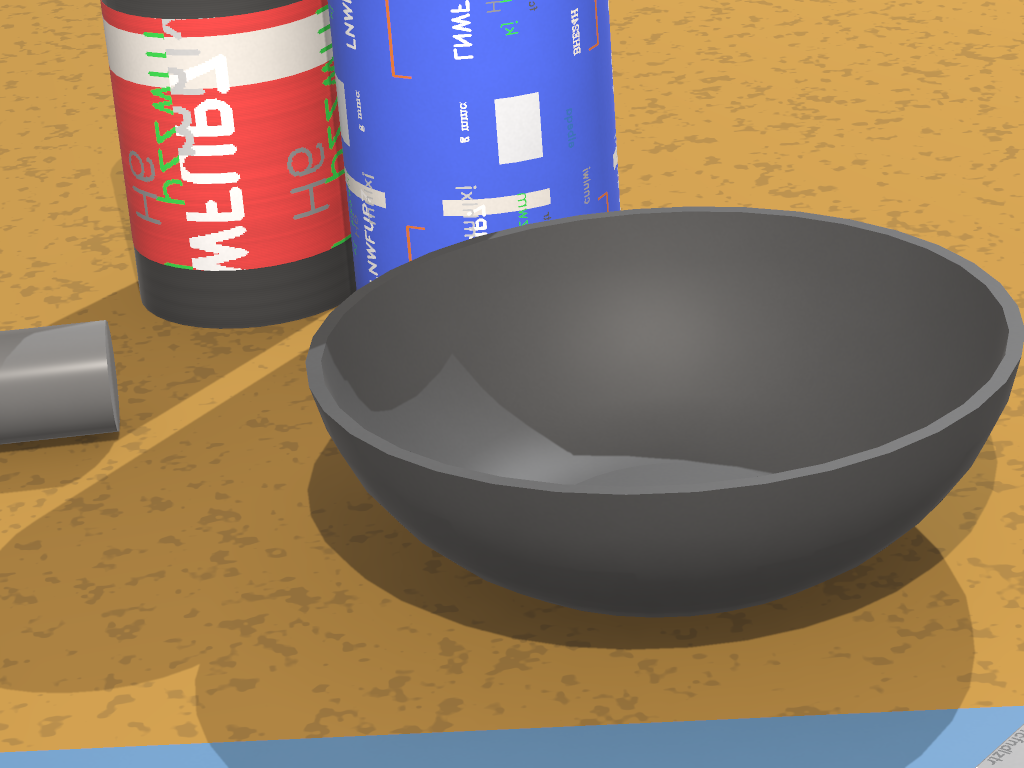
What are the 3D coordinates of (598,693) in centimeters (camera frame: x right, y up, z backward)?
(1.5, -5.5, -49.7)

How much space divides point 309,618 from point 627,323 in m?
0.105

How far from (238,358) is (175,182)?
4.4 cm

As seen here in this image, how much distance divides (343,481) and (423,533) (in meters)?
0.082

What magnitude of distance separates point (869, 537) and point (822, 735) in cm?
3.7

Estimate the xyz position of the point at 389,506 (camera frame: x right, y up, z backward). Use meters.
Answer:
(-0.022, -0.022, -0.507)

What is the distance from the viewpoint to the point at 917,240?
1.853 feet

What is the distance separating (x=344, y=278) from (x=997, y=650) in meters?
0.226

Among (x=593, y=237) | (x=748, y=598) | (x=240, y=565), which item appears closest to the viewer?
(x=748, y=598)

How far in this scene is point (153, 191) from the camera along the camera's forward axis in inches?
25.85

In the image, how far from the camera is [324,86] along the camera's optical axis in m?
0.652

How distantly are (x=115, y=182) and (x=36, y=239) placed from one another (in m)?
0.044

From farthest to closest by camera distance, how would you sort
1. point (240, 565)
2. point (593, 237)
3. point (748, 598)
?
point (593, 237), point (240, 565), point (748, 598)

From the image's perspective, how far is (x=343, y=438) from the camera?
505 mm

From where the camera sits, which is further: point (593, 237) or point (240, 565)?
point (593, 237)

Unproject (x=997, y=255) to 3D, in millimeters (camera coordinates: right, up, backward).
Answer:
(118, 31, -672)

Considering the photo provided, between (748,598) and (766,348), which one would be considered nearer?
(748,598)

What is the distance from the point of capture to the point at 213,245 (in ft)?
2.150

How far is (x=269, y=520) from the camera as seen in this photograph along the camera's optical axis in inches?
22.41

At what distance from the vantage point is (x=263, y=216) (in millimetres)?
653

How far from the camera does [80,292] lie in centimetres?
69.2

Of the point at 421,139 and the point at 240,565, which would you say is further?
the point at 421,139

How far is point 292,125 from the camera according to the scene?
2.126 ft
